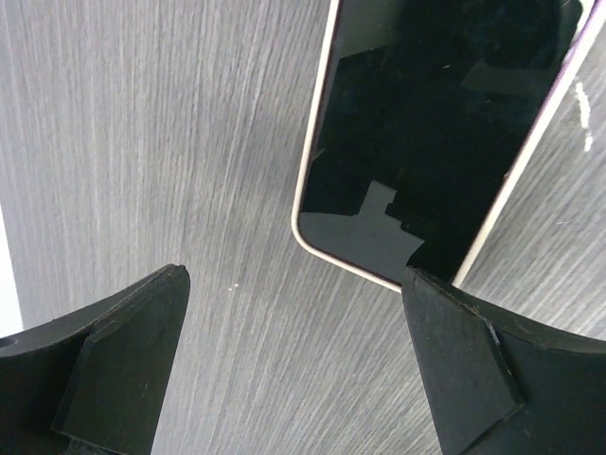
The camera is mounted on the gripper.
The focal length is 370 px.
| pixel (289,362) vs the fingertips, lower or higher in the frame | lower |
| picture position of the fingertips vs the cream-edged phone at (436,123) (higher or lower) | lower |
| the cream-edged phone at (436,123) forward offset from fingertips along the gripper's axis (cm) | 2.4 |
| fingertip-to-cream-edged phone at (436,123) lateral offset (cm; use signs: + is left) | -4.7 |
